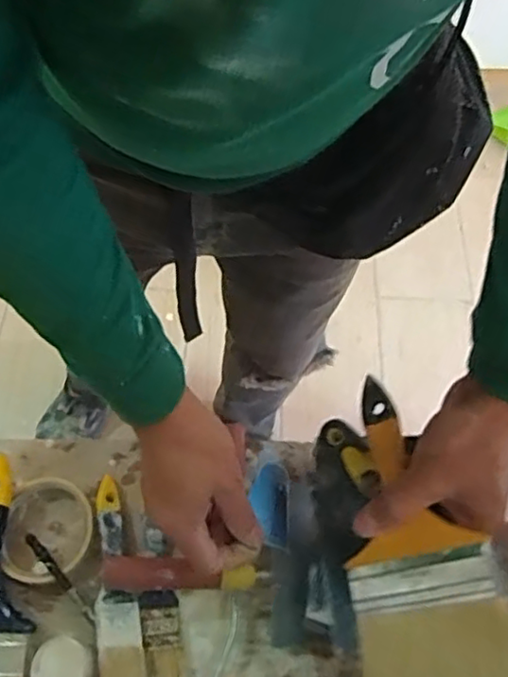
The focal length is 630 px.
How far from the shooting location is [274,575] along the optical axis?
525mm

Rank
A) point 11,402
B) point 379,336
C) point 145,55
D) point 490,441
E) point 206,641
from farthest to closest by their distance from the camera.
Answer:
point 379,336 > point 11,402 > point 206,641 > point 490,441 > point 145,55

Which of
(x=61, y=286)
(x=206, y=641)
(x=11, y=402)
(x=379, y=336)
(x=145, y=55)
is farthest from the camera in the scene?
(x=379, y=336)

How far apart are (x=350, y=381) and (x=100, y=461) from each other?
0.768 m

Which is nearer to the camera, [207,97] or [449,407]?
[207,97]

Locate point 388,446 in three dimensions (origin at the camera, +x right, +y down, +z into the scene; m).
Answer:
(0.095, 0.077, 0.466)

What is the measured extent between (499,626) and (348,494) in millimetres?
135

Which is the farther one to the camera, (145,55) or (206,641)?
(206,641)

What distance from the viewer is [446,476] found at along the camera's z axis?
0.423 meters

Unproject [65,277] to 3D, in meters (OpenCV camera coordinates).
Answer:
(-0.113, -0.037, 0.369)

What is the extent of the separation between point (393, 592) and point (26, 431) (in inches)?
35.70

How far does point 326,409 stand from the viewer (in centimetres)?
123.1

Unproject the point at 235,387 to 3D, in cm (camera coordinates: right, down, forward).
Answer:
(-3.0, 7.4, 96.5)

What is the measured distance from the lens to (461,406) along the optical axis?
433mm

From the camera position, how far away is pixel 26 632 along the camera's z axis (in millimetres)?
489

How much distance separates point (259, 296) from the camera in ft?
2.222

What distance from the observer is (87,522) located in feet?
1.790

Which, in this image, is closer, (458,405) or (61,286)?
(61,286)

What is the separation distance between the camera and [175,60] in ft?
0.903

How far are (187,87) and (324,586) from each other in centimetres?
35.8

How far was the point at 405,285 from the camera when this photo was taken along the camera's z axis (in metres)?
1.316

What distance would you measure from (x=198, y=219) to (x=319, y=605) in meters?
0.330

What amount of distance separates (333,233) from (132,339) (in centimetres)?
20.0
